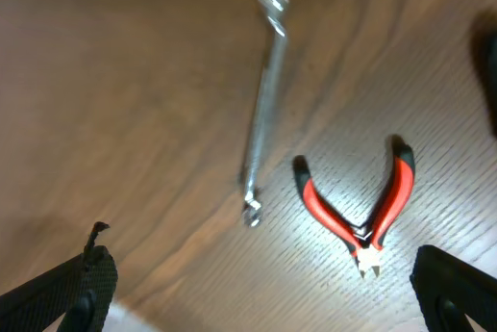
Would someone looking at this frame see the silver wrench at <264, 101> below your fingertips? no
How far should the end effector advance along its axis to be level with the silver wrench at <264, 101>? 14.0 centimetres
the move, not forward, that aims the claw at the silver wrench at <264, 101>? 0.1 centimetres right; 1.7 centimetres up
